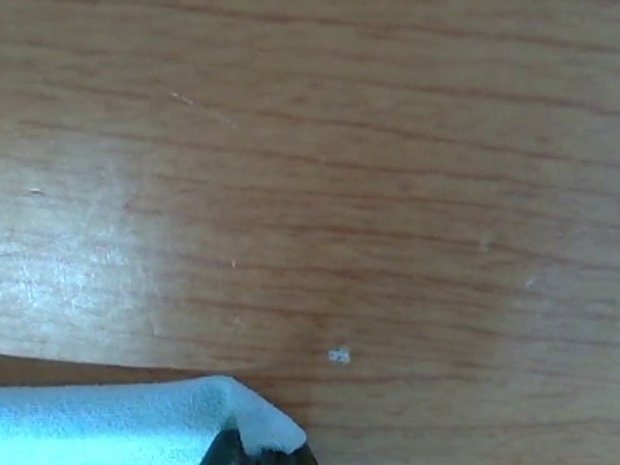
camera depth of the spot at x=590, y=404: 0.090 meters
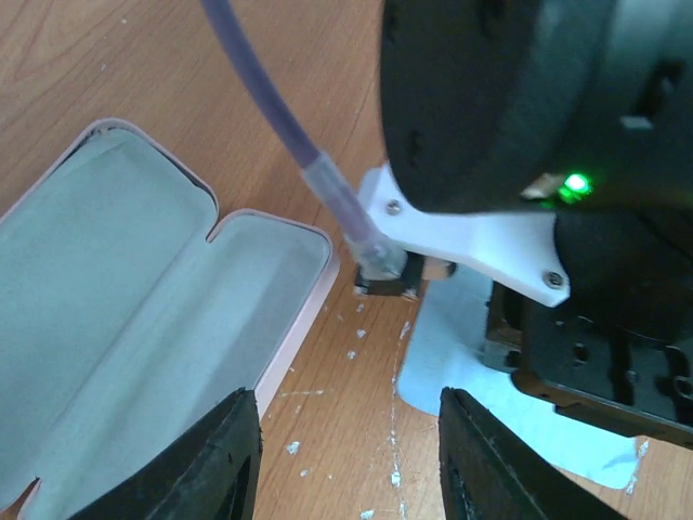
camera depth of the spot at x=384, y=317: 0.228 meters
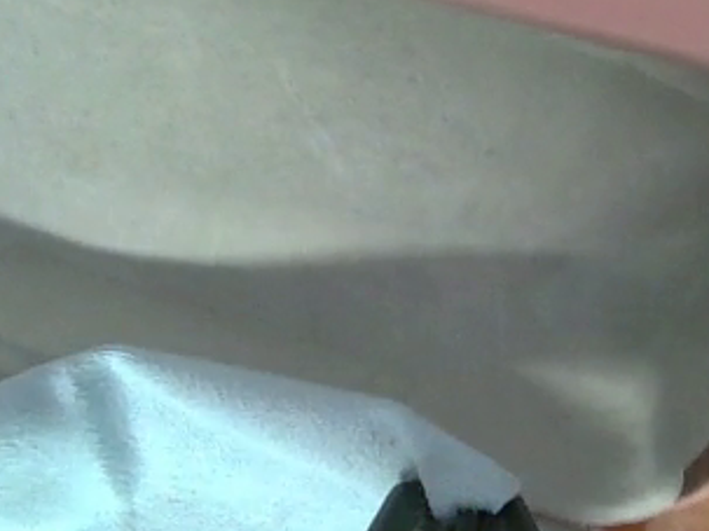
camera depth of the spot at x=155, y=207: 0.114 meters
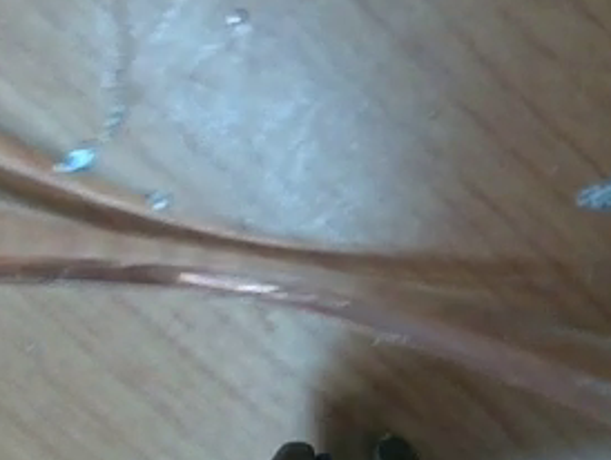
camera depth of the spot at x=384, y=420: 0.094 meters
